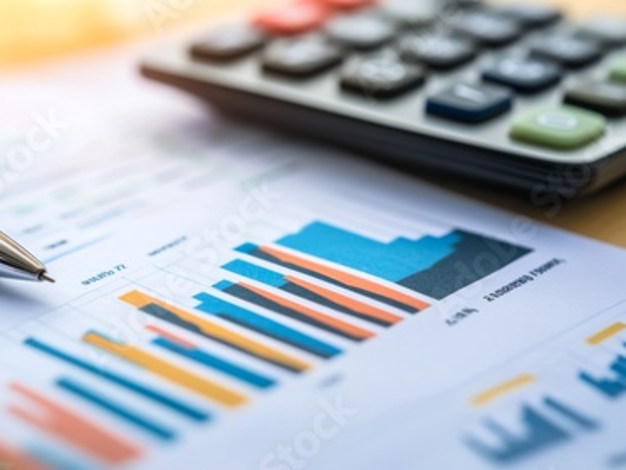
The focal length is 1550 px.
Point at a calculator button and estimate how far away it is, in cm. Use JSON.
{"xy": [559, 128], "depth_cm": 34.4}
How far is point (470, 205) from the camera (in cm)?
35.5
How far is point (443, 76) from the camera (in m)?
0.39
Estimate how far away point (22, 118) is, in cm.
42.4
